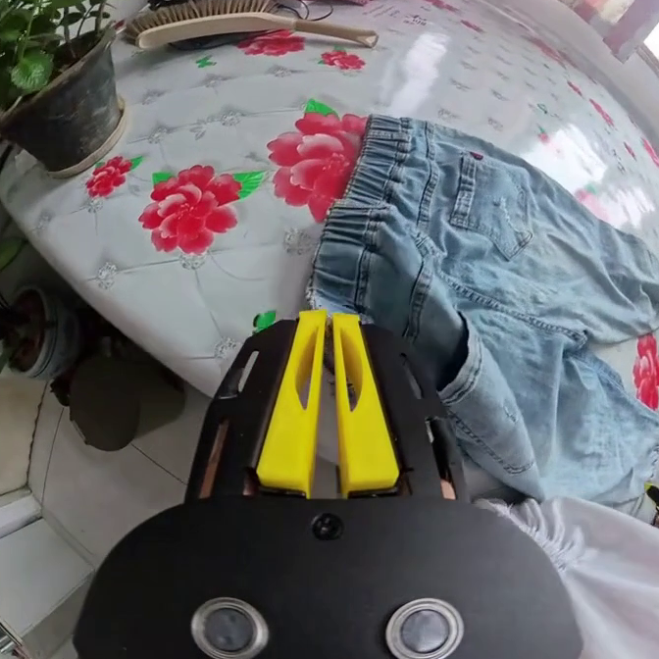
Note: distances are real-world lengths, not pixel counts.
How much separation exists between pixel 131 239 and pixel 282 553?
347 mm

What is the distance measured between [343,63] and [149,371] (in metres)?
0.972

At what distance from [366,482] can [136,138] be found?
493 millimetres

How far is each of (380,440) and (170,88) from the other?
571 millimetres

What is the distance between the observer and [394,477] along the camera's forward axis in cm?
6.3

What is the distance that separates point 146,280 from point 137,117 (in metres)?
0.308

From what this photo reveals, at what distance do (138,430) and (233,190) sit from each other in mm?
719

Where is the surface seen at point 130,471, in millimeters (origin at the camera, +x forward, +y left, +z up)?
(889, 824, -602)

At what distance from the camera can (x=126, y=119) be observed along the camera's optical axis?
0.291 meters

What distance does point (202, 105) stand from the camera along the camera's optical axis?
305 millimetres

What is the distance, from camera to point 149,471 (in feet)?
2.945

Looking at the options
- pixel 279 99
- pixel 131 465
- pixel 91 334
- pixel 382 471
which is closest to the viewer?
pixel 382 471

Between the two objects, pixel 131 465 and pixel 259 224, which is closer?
pixel 259 224

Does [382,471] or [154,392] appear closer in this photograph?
[382,471]

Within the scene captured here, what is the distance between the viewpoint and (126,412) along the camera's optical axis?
0.623m

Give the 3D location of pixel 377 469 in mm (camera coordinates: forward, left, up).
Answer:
(65, -12, -36)

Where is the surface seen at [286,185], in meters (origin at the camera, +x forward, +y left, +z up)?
(0.297, 0.052, 0.170)

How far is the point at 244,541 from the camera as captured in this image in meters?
0.045

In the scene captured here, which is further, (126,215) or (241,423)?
(126,215)

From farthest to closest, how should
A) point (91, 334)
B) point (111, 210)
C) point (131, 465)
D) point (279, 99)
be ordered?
point (131, 465) → point (91, 334) → point (279, 99) → point (111, 210)

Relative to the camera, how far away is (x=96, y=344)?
0.743 metres

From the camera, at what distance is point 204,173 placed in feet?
0.951

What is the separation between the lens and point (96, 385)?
620mm
